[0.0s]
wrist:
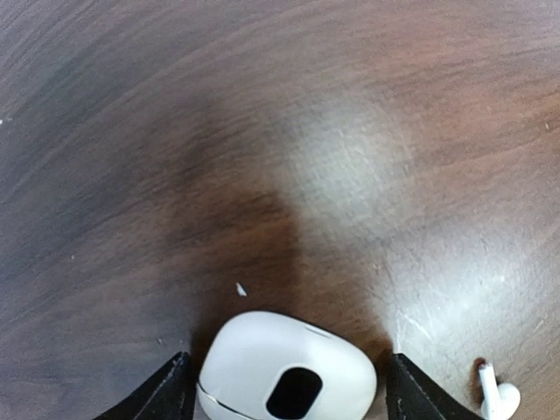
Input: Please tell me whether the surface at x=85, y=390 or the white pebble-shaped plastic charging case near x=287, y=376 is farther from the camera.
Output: surface at x=85, y=390
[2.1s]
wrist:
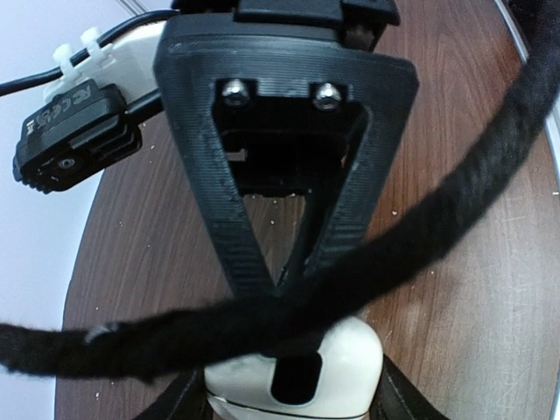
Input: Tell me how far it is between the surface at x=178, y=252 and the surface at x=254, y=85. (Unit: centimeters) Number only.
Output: 31.0
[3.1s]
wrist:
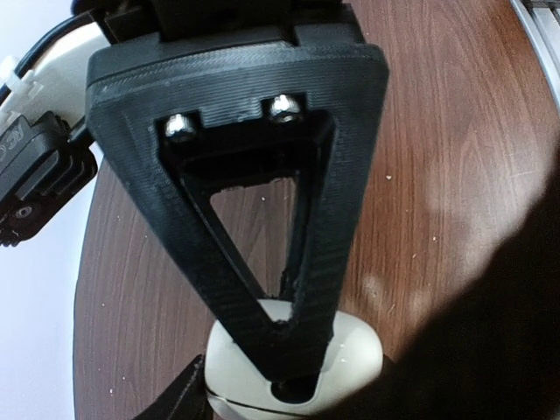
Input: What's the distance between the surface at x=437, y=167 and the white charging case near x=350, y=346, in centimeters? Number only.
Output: 18.1
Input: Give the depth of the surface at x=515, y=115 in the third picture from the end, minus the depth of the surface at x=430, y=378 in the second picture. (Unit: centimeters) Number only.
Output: -9.5
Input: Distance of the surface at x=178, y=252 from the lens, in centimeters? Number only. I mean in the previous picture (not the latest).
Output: 34.0
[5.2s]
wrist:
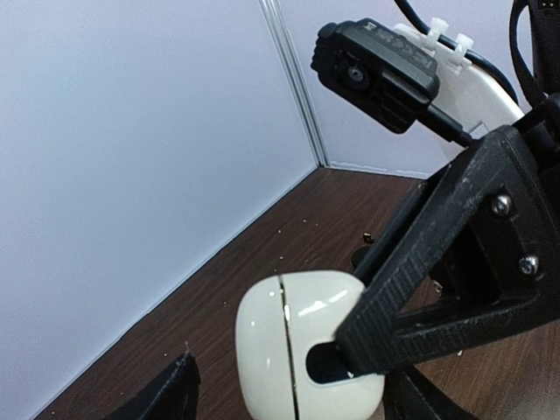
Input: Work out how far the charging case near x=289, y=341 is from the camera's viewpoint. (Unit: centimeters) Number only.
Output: 7.5
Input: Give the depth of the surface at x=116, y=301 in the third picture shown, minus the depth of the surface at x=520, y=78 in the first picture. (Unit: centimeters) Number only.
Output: 28.5
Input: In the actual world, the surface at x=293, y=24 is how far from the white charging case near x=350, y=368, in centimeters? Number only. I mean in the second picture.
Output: 9.2
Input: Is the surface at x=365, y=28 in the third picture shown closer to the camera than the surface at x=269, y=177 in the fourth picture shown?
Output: Yes.
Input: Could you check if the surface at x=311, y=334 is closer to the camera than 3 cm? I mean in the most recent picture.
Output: No.
